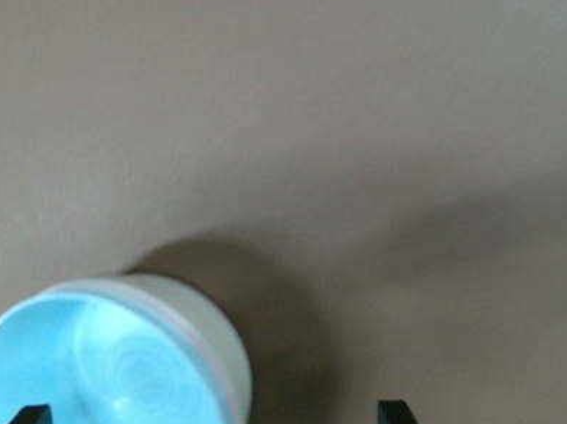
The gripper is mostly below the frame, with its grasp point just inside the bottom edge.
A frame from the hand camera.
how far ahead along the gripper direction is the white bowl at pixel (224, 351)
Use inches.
2.6

